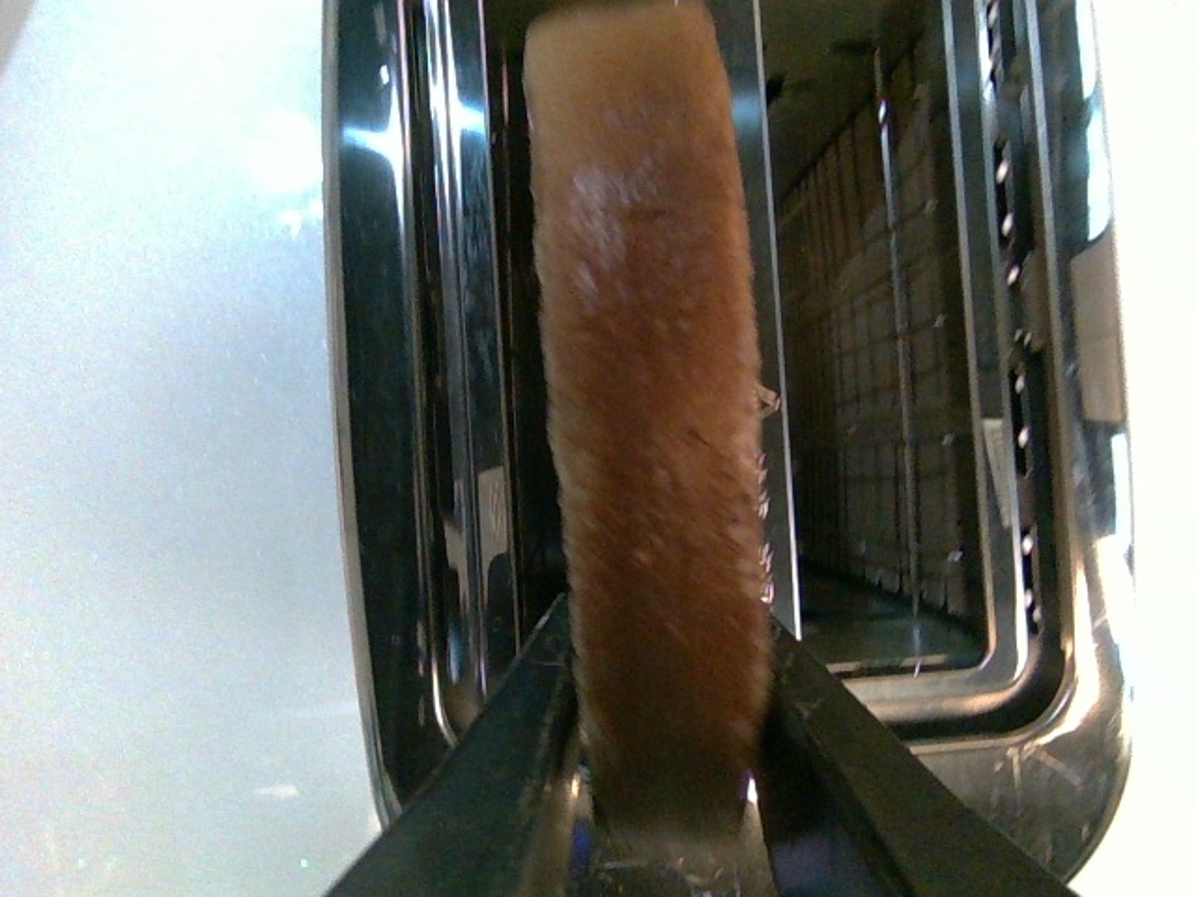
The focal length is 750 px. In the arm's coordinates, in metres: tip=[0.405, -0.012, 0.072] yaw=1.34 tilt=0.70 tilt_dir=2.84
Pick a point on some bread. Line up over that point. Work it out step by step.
Bread: pixel (645, 413)
Spot straight below the gripper: (656, 623)
Offset right in the picture ≈ -0.006 m
Offset up in the picture ≈ 0.021 m
Picture right, in the arm's axes = (cos(yaw), sin(yaw)) = (cos(1.34), sin(1.34)) = (0.229, 0.973)
Picture up, in the arm's axes = (-sin(yaw), cos(yaw)) = (-0.973, 0.229)
Move = offset right × picture right + offset up × picture up = -0.006 × (0.229, 0.973) + 0.021 × (-0.973, 0.229) = (-0.022, -0.001) m
Goal = tip + move = (0.405, -0.012) + (-0.022, -0.001) = (0.383, -0.013) m
Length of the move = √((-0.022)² + (-0.001)²) = 0.022 m
Lined up before the move (within 0.02 m)? 0.022 ≥ 0.02, so no
